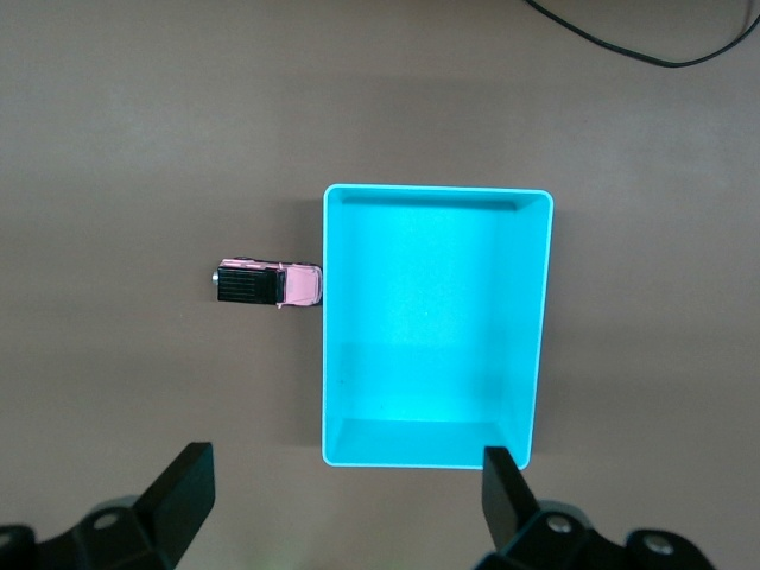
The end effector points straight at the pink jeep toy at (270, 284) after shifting 12.0 centimetres to the left and 1.8 centimetres up.
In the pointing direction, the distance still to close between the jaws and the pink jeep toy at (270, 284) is 39.3 centimetres.
